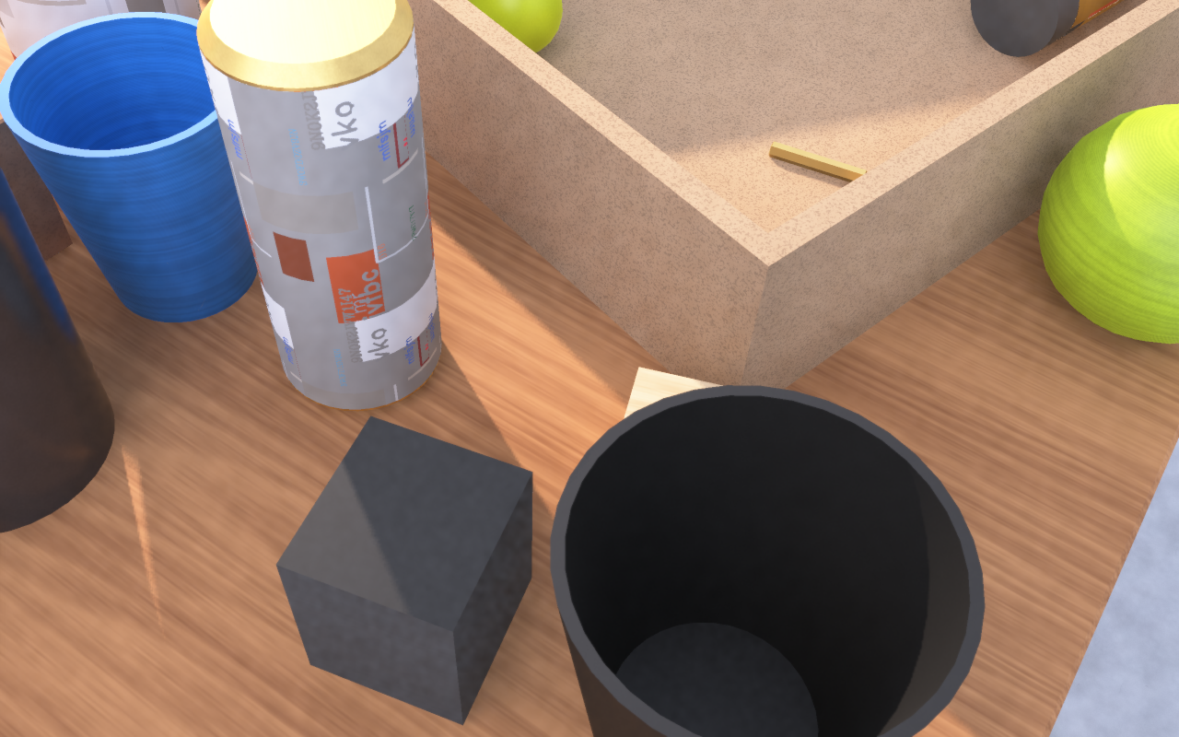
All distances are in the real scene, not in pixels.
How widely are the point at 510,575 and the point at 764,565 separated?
68 millimetres

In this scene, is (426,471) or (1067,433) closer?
(426,471)

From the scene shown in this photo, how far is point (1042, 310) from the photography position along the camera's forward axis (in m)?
0.41

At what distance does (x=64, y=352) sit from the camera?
32.0 cm

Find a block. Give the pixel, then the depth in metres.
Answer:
[412,567], 0.271 metres

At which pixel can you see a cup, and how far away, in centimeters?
(762, 573), 30.3 centimeters

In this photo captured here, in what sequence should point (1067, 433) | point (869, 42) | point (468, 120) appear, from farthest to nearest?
point (869, 42) > point (468, 120) > point (1067, 433)

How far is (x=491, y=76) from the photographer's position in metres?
0.38

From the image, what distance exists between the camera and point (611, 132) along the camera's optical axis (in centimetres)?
34.6

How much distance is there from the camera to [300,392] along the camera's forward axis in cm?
36.6

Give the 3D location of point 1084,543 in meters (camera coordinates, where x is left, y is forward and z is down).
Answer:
(-0.153, 0.348, 0.054)

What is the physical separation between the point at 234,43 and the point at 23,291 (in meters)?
0.09

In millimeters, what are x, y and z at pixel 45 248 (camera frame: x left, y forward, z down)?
(192, 400, -43)

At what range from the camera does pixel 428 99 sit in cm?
42.6

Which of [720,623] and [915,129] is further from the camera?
[915,129]

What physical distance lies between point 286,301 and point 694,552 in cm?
13.7

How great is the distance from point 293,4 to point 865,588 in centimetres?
20.2

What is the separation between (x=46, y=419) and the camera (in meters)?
0.32

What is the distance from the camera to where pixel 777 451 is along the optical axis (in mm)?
273
